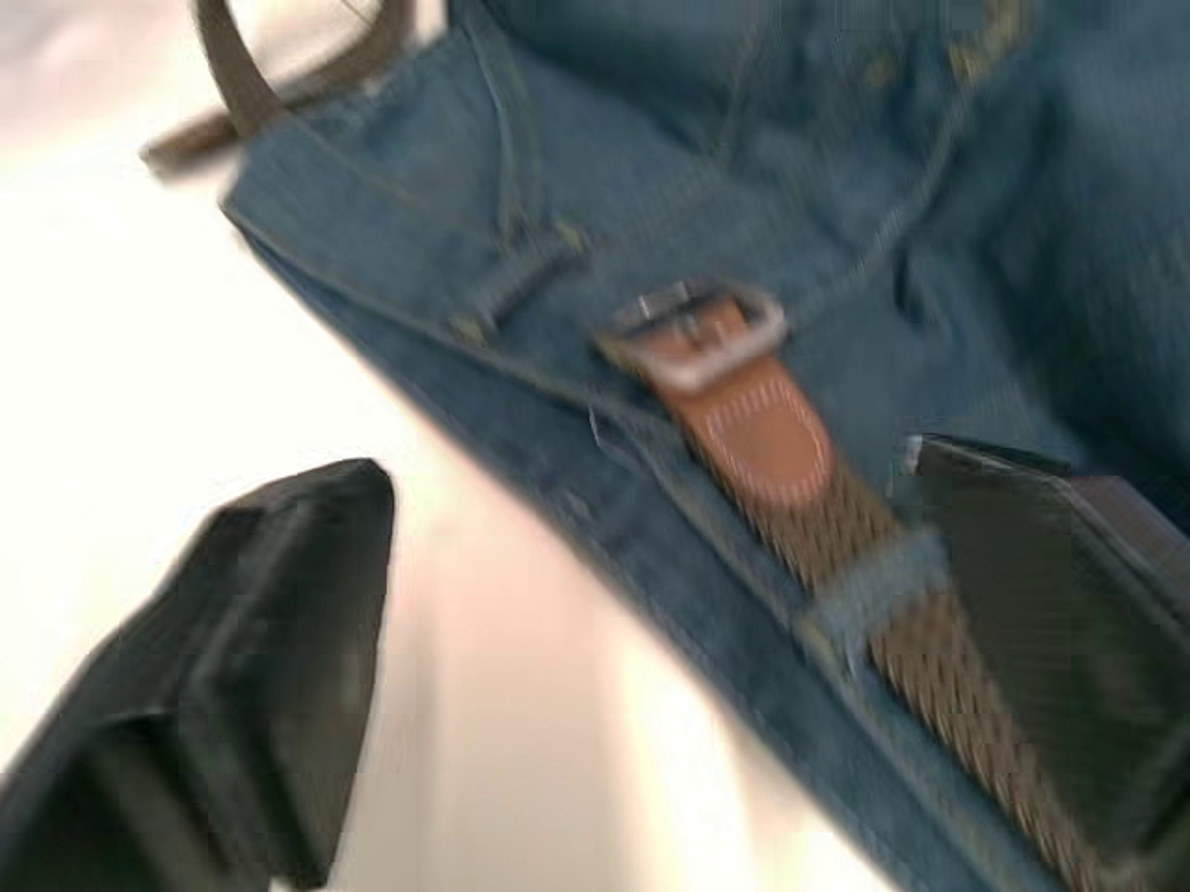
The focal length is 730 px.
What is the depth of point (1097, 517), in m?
0.068
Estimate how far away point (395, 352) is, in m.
0.191
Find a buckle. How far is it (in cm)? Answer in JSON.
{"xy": [713, 361], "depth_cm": 15.3}
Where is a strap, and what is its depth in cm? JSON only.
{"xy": [253, 103], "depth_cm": 24.5}
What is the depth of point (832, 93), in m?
0.190
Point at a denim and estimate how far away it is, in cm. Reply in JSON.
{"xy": [952, 181], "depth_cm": 17.6}
